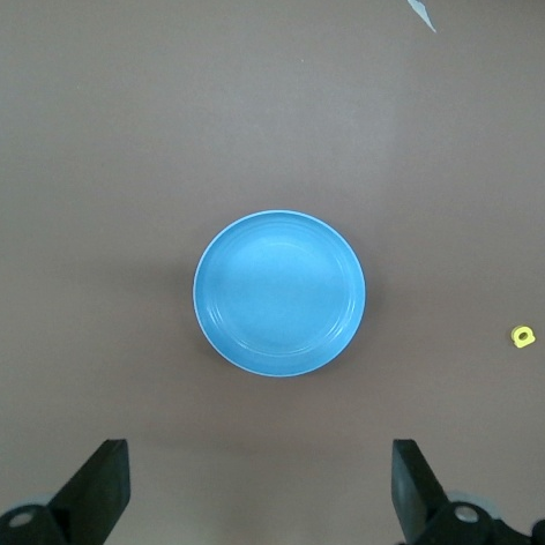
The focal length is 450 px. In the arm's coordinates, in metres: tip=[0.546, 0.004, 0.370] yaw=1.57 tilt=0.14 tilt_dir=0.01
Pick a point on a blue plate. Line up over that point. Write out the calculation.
Blue plate: pixel (278, 292)
Spot straight below the gripper: (280, 260)
Offset right in the picture: about -0.003 m
Offset up in the picture: about -0.038 m
Picture right, in the arm's axes = (cos(yaw), sin(yaw)) = (cos(1.57), sin(1.57)) = (0.001, 1.000)
Picture up, in the arm's axes = (-sin(yaw), cos(yaw)) = (-1.000, 0.001)
Move = offset right * picture right + offset up * picture up = -0.003 * (0.001, 1.000) + (-0.038) * (-1.000, 0.001) = (0.038, -0.003) m
New position = tip + move = (0.546, 0.004) + (0.038, -0.003) = (0.584, 0.001) m
Distance to move = sqrt(0.038^2 + (-0.003)^2) = 0.038 m
Lined up before moving (within 0.02 m)? 0.038 >= 0.02, so no
